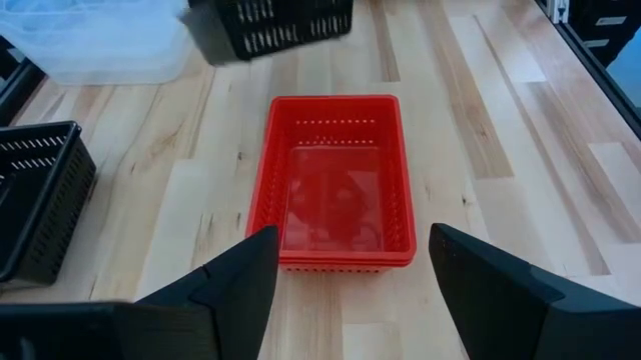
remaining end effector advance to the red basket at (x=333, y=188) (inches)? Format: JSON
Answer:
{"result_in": 8.0}
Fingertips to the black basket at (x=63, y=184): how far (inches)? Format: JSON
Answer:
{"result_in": 12.0}
